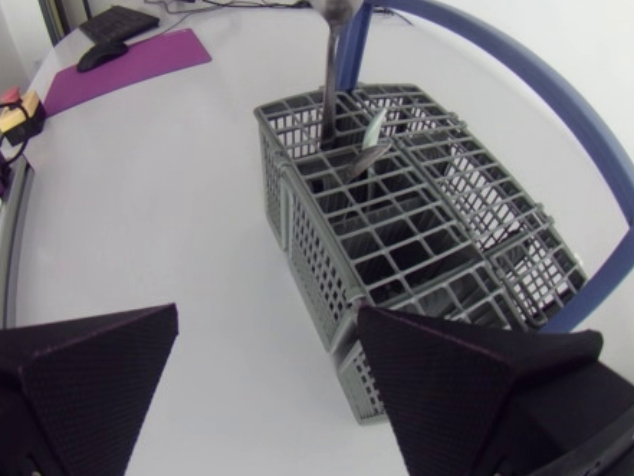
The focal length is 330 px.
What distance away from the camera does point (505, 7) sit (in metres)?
0.477

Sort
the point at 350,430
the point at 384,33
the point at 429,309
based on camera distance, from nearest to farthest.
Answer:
the point at 429,309
the point at 350,430
the point at 384,33

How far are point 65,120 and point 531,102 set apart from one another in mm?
893

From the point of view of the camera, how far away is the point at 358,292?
0.468ft

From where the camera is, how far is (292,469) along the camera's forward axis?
0.618 feet

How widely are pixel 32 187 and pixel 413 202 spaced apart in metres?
0.457

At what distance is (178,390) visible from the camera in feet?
0.696

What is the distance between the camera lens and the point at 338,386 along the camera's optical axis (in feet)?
0.749

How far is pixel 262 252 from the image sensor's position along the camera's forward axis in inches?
11.40

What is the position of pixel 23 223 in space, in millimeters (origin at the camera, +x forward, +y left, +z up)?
(277, 351, 15)

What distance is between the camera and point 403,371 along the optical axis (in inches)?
3.01

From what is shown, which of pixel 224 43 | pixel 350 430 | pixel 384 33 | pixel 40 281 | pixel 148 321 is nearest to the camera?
pixel 148 321

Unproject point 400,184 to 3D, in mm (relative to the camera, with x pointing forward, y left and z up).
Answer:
(191, -51, 31)

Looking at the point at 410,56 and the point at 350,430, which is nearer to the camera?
the point at 350,430

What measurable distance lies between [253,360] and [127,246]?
0.546 feet

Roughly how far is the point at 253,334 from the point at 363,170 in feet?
0.493

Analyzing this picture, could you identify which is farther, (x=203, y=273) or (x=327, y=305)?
(x=203, y=273)

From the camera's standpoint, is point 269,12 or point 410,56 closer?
point 410,56

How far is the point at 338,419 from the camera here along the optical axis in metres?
0.213

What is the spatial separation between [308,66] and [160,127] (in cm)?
27.3

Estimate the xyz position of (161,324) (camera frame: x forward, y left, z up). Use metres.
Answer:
(0.088, 0.046, -0.027)

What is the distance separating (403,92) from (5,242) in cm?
41.9

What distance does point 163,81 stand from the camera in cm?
46.6
